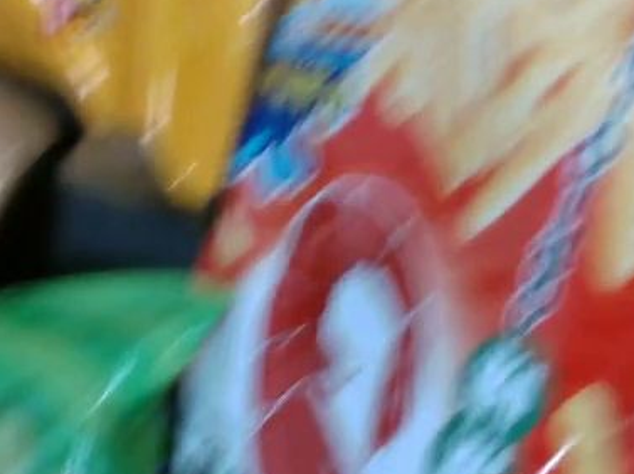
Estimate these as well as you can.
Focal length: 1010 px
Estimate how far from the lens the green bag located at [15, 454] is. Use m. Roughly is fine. 0.24 m.
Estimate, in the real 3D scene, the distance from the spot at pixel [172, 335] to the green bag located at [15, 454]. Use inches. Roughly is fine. 2 in.
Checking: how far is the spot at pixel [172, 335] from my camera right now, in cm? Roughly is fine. 24 cm.
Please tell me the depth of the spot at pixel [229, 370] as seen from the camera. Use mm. 238 mm.
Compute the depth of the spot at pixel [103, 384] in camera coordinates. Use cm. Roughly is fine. 23 cm.
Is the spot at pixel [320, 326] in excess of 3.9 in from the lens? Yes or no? Yes.
